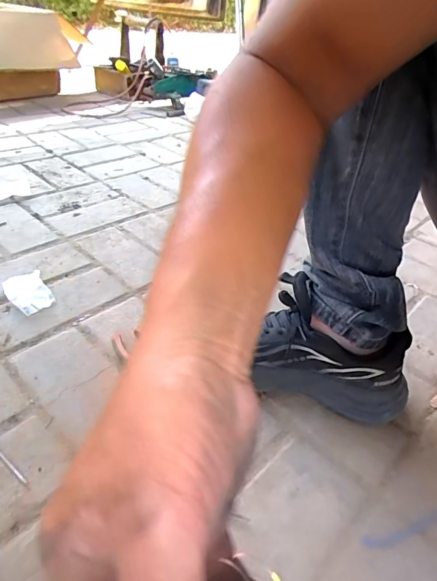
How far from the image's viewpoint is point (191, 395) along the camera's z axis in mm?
127

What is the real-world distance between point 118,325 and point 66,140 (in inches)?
33.37

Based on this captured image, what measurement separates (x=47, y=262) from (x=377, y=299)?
50.5cm

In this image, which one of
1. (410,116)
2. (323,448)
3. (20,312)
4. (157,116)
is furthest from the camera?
(157,116)

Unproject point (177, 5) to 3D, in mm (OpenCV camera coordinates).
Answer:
(-188, -1299, 1747)

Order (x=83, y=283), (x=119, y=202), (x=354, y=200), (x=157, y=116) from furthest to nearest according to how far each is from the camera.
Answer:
(x=157, y=116), (x=119, y=202), (x=83, y=283), (x=354, y=200)

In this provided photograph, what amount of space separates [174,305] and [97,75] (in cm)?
174.6

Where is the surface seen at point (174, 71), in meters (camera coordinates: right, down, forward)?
(-0.184, -0.915, 1.605)

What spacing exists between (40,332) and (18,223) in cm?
31.3

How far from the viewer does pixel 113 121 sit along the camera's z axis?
1373mm

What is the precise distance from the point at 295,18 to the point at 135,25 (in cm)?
191.7

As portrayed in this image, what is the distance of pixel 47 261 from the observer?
63.4 centimetres

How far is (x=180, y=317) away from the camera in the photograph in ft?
0.49

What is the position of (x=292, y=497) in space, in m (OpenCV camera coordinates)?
(0.072, 0.204, 0.383)

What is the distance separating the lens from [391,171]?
0.34 metres

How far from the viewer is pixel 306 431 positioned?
17.41 inches

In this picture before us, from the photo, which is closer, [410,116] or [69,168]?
[410,116]

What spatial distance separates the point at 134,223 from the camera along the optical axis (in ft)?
2.51

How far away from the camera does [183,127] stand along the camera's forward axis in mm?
1396

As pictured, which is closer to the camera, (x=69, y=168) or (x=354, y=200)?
(x=354, y=200)

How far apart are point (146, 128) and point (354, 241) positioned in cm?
114.4

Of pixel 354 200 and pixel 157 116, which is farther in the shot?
pixel 157 116

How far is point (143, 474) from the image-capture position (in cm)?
10.8
